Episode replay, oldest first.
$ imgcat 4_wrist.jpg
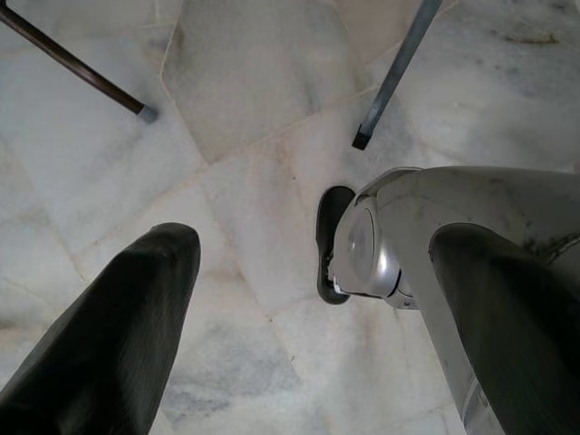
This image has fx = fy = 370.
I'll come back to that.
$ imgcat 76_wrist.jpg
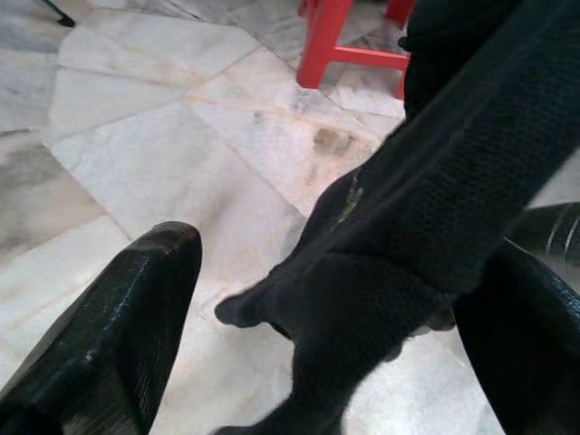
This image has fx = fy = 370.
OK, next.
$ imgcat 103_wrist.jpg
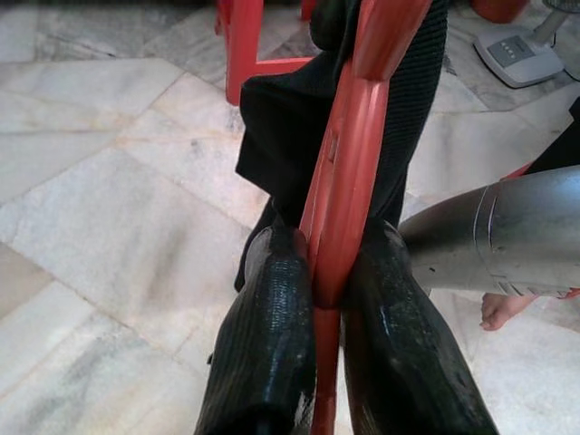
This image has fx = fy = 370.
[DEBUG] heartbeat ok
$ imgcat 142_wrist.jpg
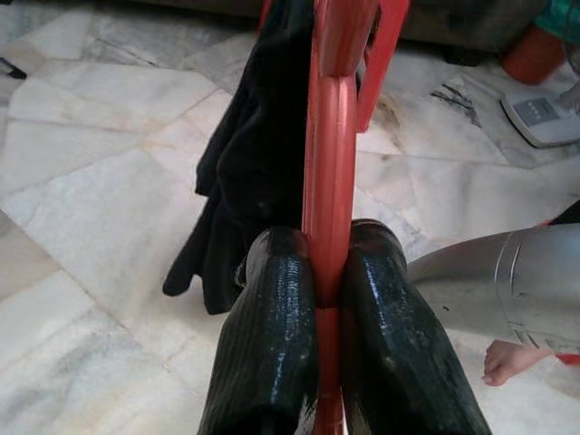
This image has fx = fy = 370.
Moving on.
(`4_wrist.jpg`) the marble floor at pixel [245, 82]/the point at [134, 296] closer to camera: the point at [134, 296]
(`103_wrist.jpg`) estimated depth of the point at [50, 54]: 38.4 inches
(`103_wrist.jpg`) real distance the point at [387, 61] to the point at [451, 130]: 45.2 inches
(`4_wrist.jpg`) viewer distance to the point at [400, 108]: 22.8 inches
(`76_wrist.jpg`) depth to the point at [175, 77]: 37.1 inches
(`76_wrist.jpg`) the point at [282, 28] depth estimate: 42.6 inches
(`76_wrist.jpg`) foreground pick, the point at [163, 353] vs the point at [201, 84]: the point at [163, 353]
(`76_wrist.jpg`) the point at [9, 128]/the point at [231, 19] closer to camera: the point at [9, 128]
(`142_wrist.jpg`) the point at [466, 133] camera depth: 47.0 inches
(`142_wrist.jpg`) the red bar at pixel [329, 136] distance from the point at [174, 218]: 32.1 inches
